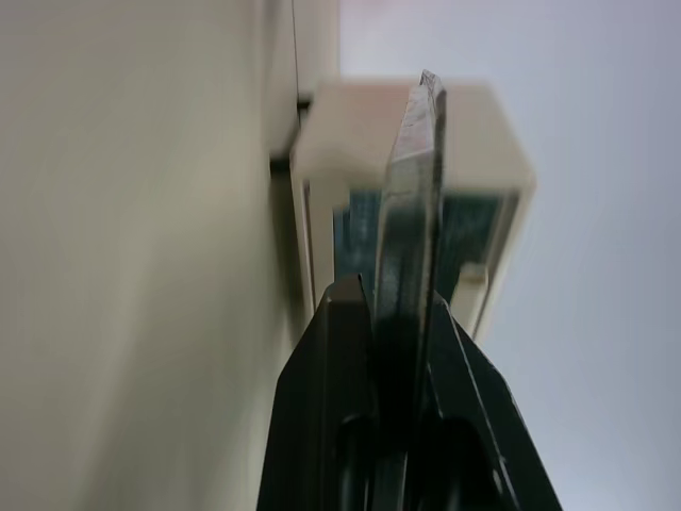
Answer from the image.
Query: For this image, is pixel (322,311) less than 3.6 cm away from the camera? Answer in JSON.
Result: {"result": false}
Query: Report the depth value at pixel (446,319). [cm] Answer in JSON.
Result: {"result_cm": 7.1}
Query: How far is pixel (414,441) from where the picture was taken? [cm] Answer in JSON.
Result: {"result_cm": 6.0}
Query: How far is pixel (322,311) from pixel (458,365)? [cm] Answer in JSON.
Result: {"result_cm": 2.4}
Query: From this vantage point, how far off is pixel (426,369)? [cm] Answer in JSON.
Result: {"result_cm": 6.1}
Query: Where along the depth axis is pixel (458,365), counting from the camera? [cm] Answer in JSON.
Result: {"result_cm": 6.3}
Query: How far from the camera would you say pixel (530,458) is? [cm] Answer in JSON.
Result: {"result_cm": 5.5}
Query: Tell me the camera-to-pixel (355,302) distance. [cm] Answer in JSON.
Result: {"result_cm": 7.4}
